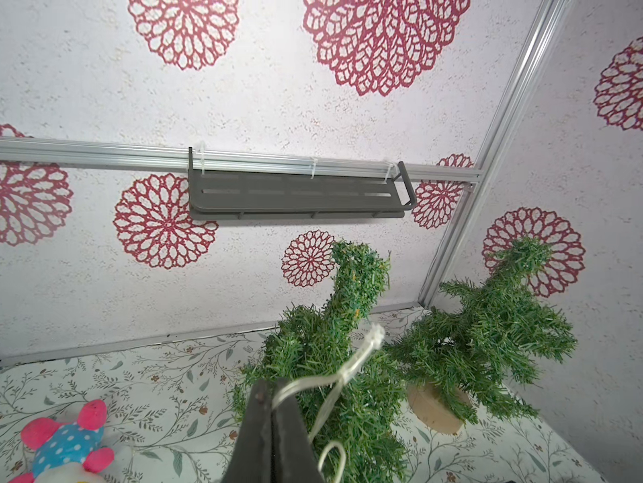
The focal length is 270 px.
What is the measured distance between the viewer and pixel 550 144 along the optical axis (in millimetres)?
727

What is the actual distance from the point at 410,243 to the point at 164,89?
2.273 ft

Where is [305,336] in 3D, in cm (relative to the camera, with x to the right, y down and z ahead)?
(-2.3, 11.1, 33.9)

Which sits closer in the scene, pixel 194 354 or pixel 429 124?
pixel 194 354

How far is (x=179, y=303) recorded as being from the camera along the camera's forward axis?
63.1 cm

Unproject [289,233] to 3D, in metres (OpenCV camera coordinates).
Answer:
(-0.085, -0.019, 0.658)

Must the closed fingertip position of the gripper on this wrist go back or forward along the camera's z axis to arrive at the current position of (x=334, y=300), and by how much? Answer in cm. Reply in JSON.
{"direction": "forward", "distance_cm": 20.5}

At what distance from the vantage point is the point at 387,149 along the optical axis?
641 millimetres

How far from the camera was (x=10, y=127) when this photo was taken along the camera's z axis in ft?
1.19

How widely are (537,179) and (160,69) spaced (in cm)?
86.5

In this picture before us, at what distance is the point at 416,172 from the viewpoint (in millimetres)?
680

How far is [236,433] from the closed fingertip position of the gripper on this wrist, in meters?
0.50

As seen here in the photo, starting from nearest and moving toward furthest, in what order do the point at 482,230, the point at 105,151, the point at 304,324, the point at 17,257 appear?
the point at 304,324, the point at 105,151, the point at 17,257, the point at 482,230

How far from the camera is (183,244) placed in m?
0.57

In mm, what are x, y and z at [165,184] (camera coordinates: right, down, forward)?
(-317, -108, 501)

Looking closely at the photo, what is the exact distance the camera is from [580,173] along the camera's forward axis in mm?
689

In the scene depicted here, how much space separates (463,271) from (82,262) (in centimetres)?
103.1

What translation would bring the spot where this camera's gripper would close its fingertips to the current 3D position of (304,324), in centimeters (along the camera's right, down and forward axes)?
(-0.9, 5.0, 25.5)

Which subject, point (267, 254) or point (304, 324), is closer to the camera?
point (304, 324)

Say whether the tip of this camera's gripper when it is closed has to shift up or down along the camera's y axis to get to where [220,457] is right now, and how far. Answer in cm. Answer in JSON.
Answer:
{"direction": "down", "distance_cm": 29.8}

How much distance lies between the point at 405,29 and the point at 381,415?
603 mm

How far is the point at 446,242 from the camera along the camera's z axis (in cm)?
87.4

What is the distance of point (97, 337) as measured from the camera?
571 millimetres

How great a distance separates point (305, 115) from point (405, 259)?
1.609ft

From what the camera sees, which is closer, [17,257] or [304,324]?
[304,324]

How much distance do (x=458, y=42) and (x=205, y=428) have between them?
85.7 cm

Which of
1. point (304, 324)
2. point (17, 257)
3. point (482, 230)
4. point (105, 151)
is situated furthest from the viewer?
point (482, 230)
